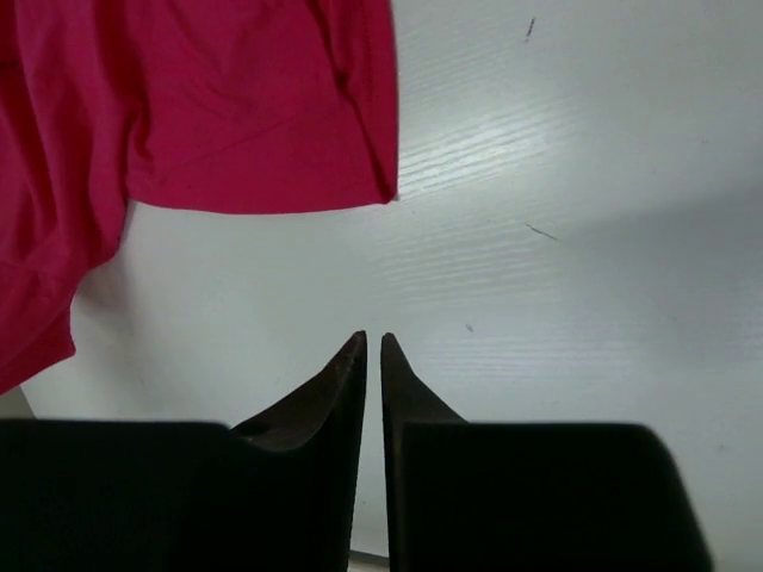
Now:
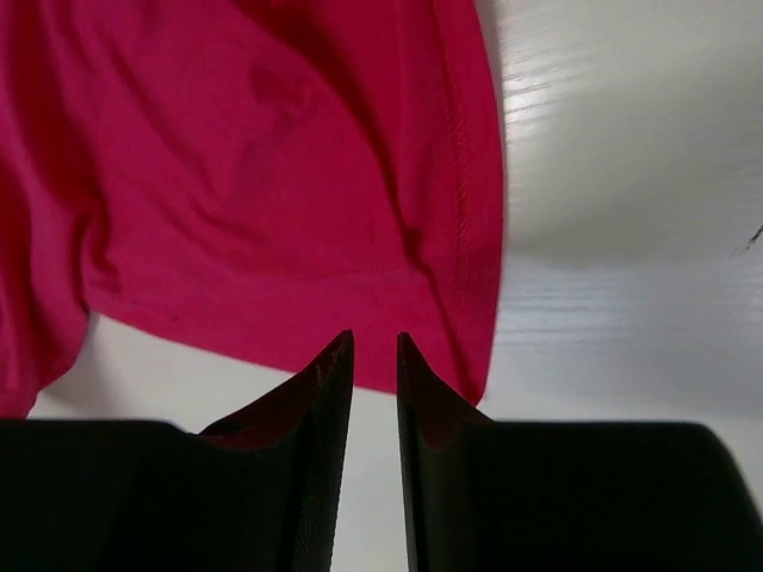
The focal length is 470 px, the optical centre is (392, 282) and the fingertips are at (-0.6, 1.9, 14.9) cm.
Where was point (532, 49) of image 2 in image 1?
out of view
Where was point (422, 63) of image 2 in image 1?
out of view
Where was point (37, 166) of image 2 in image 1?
[105, 74]
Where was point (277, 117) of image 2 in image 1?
[259, 7]
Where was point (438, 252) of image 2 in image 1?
[358, 86]
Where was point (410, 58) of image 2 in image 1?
out of view
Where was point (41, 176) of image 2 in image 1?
[106, 81]
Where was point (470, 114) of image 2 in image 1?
out of view
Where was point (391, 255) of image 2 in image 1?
[329, 91]
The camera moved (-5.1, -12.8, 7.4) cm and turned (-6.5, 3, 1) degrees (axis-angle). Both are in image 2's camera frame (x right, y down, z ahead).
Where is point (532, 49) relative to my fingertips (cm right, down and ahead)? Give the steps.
Same point in image 1: out of view, so can't triangulate
Depth by eye ≈ 13.5 cm
Right of the camera = (x − centre x) × depth ÷ focal length = (532 − 392) × 13.5 ÷ 470 = 4.0 cm
Down from the camera = (y − centre y) × depth ÷ focal length = (49 − 282) × 13.5 ÷ 470 = -6.7 cm
Offset = (right, down, depth) − fingertips = (4.0, -6.7, 13.5) − (-0.6, 1.9, 14.9) = (4.6, -8.6, -1.4) cm
Would the fingertips close on that exact spot? no
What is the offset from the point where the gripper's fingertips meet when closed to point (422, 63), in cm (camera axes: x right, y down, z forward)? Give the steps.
Same point in image 1: out of view, so can't triangulate
Depth by eye ≈ 14.5 cm
Right of the camera = (x − centre x) × depth ÷ focal length = (422 − 392) × 14.5 ÷ 470 = 0.9 cm
Down from the camera = (y − centre y) × depth ÷ focal length = (63 − 282) × 14.5 ÷ 470 = -6.8 cm
Offset = (right, down, depth) − fingertips = (0.9, -6.8, 14.5) − (-0.6, 1.9, 14.9) = (1.5, -8.7, -0.4) cm
Would the fingertips close on that exact spot? no
